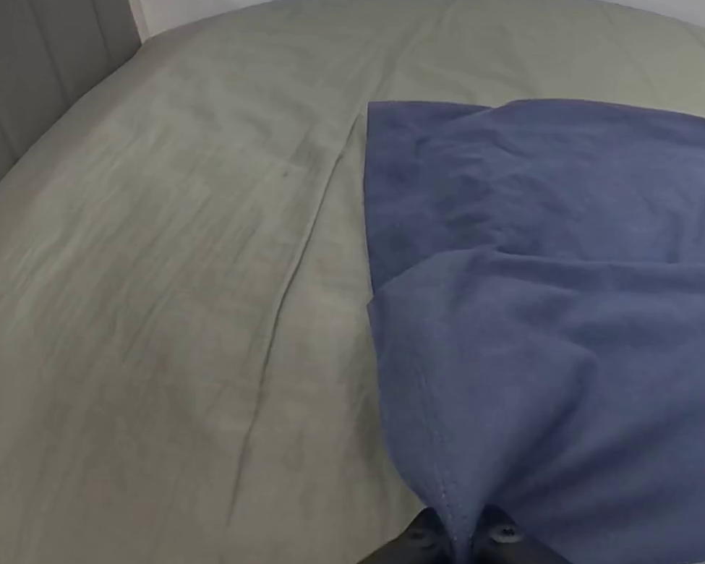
Is point 372,209 or point 621,298 the nearer one? Answer in JSON.
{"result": "point 621,298"}
Is point 691,533 or point 137,298 the nearer one? Answer in JSON.
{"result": "point 691,533"}
Is point 272,484 or point 662,204 the nearer one? Answer in JSON.
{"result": "point 272,484"}
I'm wondering how far point 662,204 is from point 137,298. Use cm. Answer in JSON.
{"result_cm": 32.8}
